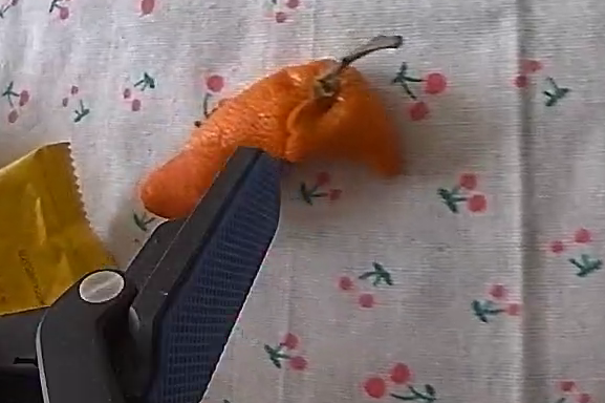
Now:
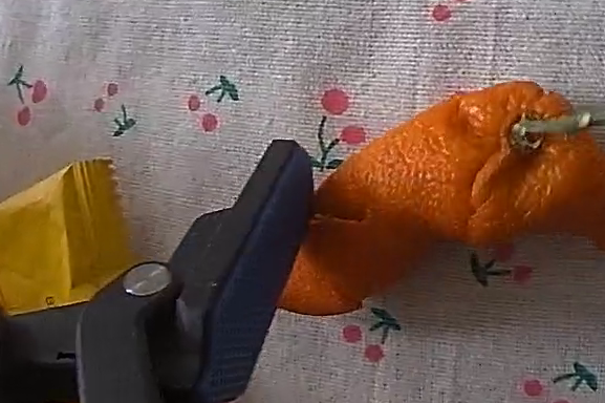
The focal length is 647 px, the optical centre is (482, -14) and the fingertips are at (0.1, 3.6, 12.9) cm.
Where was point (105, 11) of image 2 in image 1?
[69, 37]
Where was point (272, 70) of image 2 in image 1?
[176, 66]
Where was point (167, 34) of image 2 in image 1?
[110, 48]
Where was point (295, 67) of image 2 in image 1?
[190, 62]
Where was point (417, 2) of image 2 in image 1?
[266, 11]
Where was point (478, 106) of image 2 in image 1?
[299, 73]
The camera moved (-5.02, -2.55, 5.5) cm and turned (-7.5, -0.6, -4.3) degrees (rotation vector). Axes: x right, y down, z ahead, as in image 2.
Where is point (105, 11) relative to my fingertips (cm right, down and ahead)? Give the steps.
In image 1: (69, 37)
Lens distortion: large, but it mostly cancels out here
Without the rotation = (69, 37) rotated by (7.5, 0.6, 4.3) degrees = (78, -79)
Shift in y = -79 - 11 = -90 px
Pixels from centre = -79 - (-14) = -65 px
Depth = (focal length × move down - pixels from centre × move ahead) / shift = (647 × (-2.55) - (-65) × 5.5) / (-90) = (-1649.85 - (-357.5)) / (-90) = -1292.35 / (-90) = 14.4 cm
Right of the camera ≈ -9.6 cm
Down from the camera ≈ 0.6 cm
Offset = (right, down, depth) - fingertips = (-9.6, 0.6, 14.4) - (0.1, 3.6, 12.9) = (-9.7, -3.0, 1.5) cm
Between the fingers? no
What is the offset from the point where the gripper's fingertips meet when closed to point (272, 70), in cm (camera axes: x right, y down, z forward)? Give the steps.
In image 1: (176, 66)
Lens distortion: large, but it mostly cancels out here
Without the rotation = (176, 66) rotated by (7.5, 0.6, 4.3) degrees = (184, -42)
Shift in y = -42 - 70 = -112 px
Pixels from centre = -42 - (-14) = -28 px
Depth = (focal length × move down - pixels from centre × move ahead) / shift = (647 × (-2.55) - (-28) × 5.5) / (-112) = (-1649.85 - (-154)) / (-112) = -1495.85 / (-112) = 13.4 cm
Right of the camera ≈ -4.6 cm
Down from the camera ≈ 1.8 cm
Offset = (right, down, depth) - fingertips = (-4.6, 1.8, 13.4) - (0.1, 3.6, 12.9) = (-4.7, -1.8, 0.5) cm
Between the fingers? maybe
